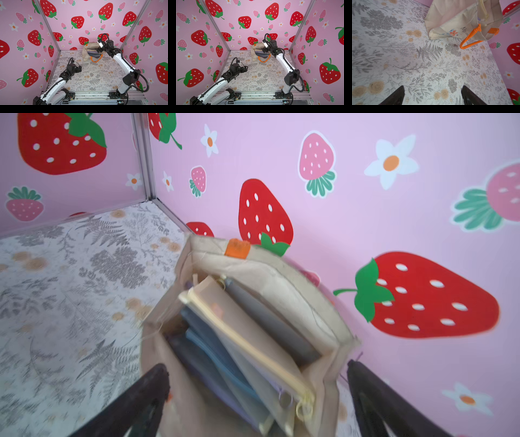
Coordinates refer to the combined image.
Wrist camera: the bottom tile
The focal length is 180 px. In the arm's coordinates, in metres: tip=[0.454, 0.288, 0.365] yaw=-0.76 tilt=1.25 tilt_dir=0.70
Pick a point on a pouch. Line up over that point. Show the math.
Pouch: pixel (239, 325)
Spot straight below the gripper: (198, 435)
Offset right in the image ≈ 0.018 m
Offset up in the image ≈ 0.104 m
Image right, in the arm's axes = (cos(yaw), sin(yaw)) = (cos(-0.76), sin(-0.76)) = (0.725, -0.689)
Image up, in the arm's axes = (-sin(yaw), cos(yaw)) = (0.689, 0.725)
Move = offset right · image right + offset up · image up = 0.018 · (0.725, -0.689) + 0.104 · (0.689, 0.725) = (0.085, 0.063) m
Goal = tip + move = (0.454, 0.288) + (0.085, 0.063) = (0.539, 0.351) m
Length of the move = √(0.085² + 0.063²) = 0.106 m
Lined up already (within 0.02 m)? 0.106 ≥ 0.02, so no
